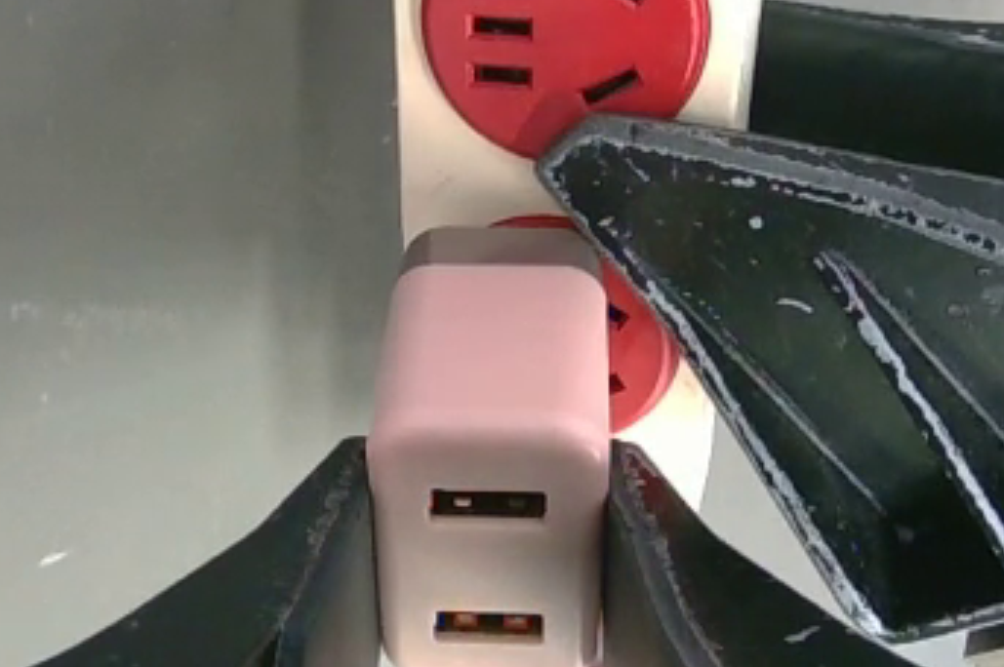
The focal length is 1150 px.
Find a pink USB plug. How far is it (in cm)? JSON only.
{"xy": [490, 425], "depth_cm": 12.0}
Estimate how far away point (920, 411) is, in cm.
13.9
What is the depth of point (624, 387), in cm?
16.5
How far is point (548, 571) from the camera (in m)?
0.128
